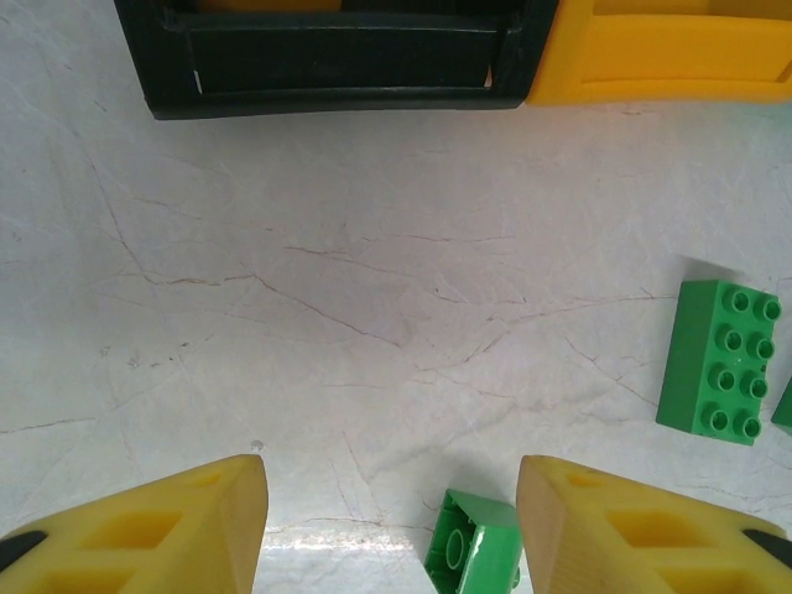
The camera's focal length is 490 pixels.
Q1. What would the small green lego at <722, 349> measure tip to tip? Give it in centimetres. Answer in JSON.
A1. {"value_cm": 6.1}

